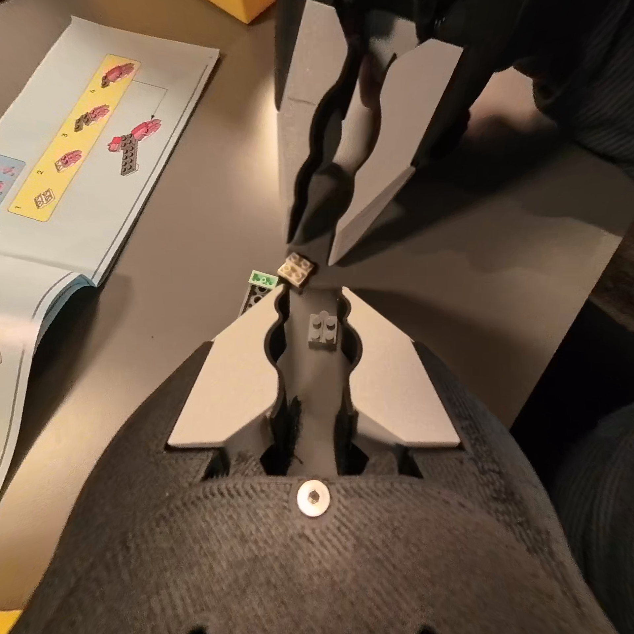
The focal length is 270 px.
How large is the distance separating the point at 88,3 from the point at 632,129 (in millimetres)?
403

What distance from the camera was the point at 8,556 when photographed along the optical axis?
0.431ft

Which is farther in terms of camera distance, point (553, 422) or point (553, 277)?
point (553, 422)

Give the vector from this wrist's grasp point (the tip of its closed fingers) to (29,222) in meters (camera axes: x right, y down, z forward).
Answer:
(-0.185, -0.046, 0.019)

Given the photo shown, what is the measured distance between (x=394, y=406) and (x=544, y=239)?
0.568ft

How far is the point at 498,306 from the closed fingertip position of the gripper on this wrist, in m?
0.110

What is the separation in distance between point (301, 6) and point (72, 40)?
223 mm

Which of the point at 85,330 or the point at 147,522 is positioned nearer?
the point at 147,522

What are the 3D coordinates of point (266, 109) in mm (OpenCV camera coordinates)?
(-37, -151, 193)

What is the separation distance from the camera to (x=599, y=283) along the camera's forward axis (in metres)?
0.897

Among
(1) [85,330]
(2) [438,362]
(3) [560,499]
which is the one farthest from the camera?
(3) [560,499]

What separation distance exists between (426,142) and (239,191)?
0.118 meters

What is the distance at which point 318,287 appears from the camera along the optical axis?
163mm

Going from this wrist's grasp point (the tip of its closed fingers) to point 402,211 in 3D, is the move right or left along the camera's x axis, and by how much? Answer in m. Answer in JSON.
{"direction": "right", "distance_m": 0.056}

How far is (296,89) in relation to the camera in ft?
0.405

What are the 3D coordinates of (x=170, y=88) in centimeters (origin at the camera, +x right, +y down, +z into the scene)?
(-10.8, -16.9, 19.7)

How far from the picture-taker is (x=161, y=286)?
16.3 centimetres

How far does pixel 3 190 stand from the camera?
6.95 inches

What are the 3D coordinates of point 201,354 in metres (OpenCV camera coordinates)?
(-0.039, 0.012, 0.089)

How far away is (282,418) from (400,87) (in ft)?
0.450

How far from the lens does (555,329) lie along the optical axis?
0.156m

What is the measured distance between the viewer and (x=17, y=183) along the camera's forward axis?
0.583ft

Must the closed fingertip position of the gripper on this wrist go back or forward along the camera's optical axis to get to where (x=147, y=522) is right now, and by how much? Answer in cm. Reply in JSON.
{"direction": "back", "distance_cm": 10.5}

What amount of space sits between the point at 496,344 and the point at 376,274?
0.263ft

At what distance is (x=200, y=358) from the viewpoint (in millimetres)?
87

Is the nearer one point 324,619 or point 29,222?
point 324,619

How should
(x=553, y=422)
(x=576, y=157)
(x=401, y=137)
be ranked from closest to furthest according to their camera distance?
(x=401, y=137) < (x=576, y=157) < (x=553, y=422)
